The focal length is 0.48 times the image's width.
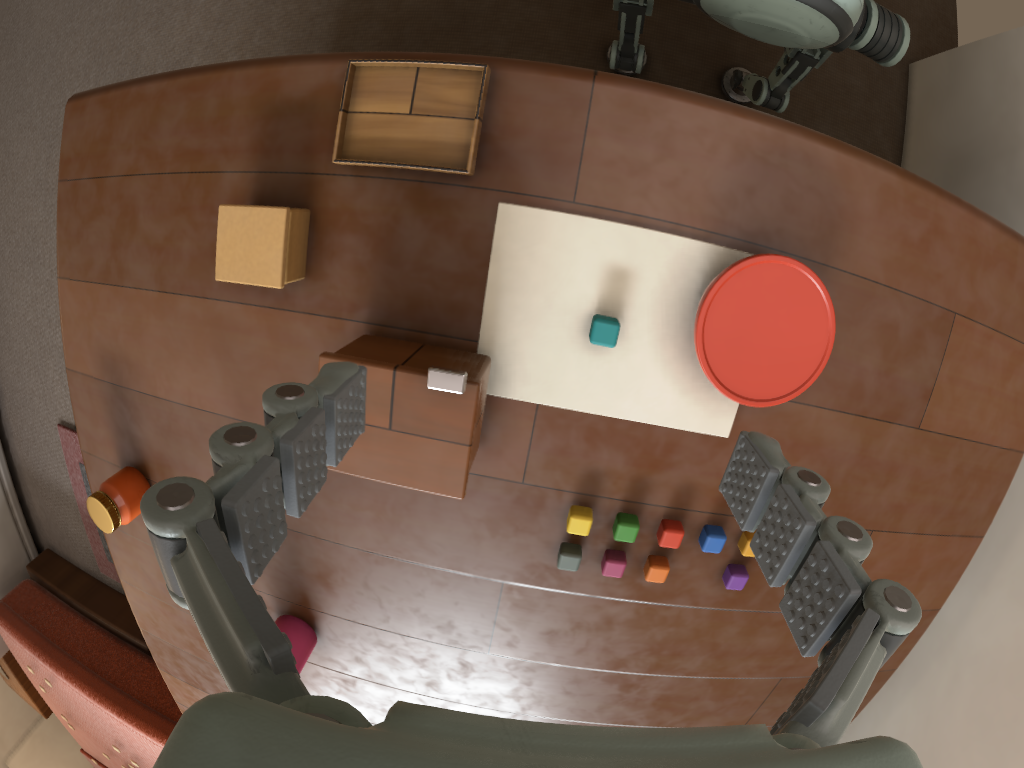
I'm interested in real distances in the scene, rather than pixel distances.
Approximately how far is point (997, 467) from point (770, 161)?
534 millimetres

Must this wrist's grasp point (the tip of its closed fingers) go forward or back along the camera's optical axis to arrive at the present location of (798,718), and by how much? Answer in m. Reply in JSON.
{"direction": "back", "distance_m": 0.092}

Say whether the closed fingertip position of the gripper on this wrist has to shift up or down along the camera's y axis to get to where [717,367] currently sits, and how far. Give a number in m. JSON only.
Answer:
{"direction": "up", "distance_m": 0.028}

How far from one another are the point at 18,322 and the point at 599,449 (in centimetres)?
248.2

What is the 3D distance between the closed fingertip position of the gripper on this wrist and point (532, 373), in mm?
314

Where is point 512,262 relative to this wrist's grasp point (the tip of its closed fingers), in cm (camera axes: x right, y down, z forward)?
(-1.2, -12.2, 28.1)

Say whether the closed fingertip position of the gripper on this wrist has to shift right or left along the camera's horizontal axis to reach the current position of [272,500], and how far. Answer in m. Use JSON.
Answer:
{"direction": "left", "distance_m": 0.062}

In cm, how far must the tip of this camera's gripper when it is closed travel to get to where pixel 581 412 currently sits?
32.7

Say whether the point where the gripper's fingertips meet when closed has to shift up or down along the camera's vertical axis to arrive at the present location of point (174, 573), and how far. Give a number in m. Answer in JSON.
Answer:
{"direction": "down", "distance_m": 0.020}

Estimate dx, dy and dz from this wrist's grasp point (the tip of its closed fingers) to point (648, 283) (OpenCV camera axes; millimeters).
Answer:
(108, -104, 273)

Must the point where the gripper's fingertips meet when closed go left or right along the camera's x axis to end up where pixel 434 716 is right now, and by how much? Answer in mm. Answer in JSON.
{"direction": "left", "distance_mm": 21}

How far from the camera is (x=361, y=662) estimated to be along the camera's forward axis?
0.636 metres

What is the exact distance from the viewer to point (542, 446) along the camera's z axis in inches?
19.16

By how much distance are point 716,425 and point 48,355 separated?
2.362m

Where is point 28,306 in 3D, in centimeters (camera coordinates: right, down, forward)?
(-205.7, -33.0, 137.0)

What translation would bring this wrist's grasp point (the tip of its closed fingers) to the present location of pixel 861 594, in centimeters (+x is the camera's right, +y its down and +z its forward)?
(6.4, 3.2, -6.6)

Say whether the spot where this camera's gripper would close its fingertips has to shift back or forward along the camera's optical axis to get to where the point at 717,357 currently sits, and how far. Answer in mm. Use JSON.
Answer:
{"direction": "forward", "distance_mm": 244}

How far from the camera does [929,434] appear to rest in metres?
0.435

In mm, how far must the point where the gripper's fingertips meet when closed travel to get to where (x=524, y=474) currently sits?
359

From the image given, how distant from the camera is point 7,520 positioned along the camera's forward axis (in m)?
1.627
